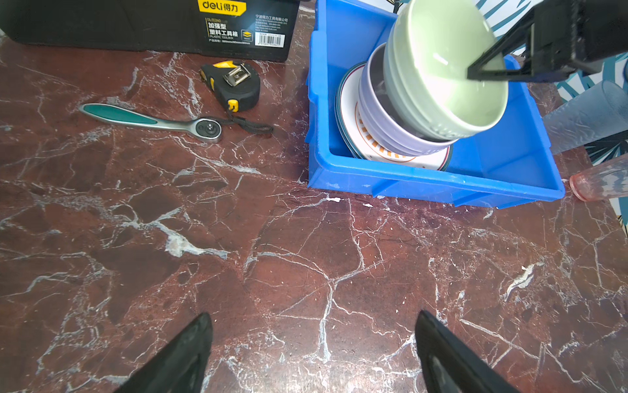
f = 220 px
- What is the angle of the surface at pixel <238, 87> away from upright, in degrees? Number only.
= 85
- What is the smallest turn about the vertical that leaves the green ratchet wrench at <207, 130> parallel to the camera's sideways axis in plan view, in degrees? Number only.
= 4
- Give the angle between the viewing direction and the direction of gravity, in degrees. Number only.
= 24
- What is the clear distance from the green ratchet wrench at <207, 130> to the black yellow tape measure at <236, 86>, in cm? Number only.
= 2.5
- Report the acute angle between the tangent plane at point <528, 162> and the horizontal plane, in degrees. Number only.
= 90
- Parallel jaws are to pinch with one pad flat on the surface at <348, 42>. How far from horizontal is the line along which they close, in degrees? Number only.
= 1
